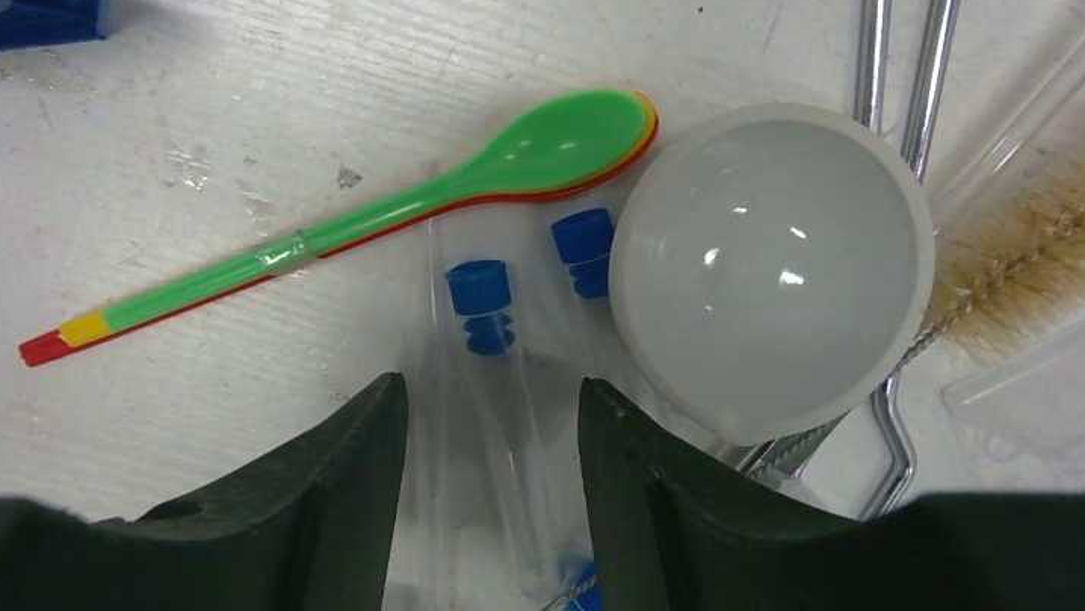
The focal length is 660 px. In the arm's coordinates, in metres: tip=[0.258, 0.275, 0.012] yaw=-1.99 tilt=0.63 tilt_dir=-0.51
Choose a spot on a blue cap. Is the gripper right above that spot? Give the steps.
Blue cap: pixel (479, 277)
Where the gripper would land: (490, 380)
Offset right in the picture ≈ -0.002 m
Offset up in the picture ≈ 0.025 m
Picture right, in the arm's axes = (cos(yaw), sin(yaw)) = (cos(-1.99), sin(-1.99)) = (-0.407, -0.913)
Picture up, in the arm's axes = (-sin(yaw), cos(yaw)) = (0.913, -0.407)
Move = offset right × picture right + offset up × picture up = -0.002 × (-0.407, -0.913) + 0.025 × (0.913, -0.407) = (0.024, -0.008) m
New position = tip + move = (0.258, 0.275) + (0.024, -0.008) = (0.282, 0.267) m
Distance to move = √(0.024² + (-0.008)²) = 0.025 m
Lined up (within 0.02 m)? 0.025 ≥ 0.02, so no
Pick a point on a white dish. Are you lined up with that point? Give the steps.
White dish: pixel (774, 247)
Where the gripper would land: (490, 380)
Offset right in the picture ≈ 0.057 m
Offset up in the picture ≈ 0.033 m
Picture right, in the arm's axes = (cos(yaw), sin(yaw)) = (cos(-1.99), sin(-1.99)) = (-0.407, -0.913)
Picture up, in the arm's axes = (-sin(yaw), cos(yaw)) = (0.913, -0.407)
Move = offset right × picture right + offset up × picture up = 0.057 × (-0.407, -0.913) + 0.033 × (0.913, -0.407) = (0.007, -0.065) m
New position = tip + move = (0.258, 0.275) + (0.007, -0.065) = (0.265, 0.210) m
Distance to move = √(0.007² + (-0.065)²) = 0.065 m
Lined up (within 0.02 m)? 0.065 ≥ 0.02, so no
